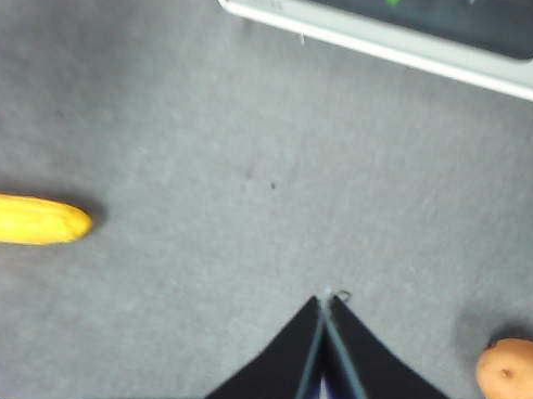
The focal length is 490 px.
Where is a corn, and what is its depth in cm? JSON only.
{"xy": [12, 219], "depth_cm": 40.2}
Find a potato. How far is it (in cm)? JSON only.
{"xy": [519, 372], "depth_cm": 33.9}
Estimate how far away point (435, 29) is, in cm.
36.8
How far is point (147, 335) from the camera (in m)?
0.417
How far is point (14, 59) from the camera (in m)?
0.470
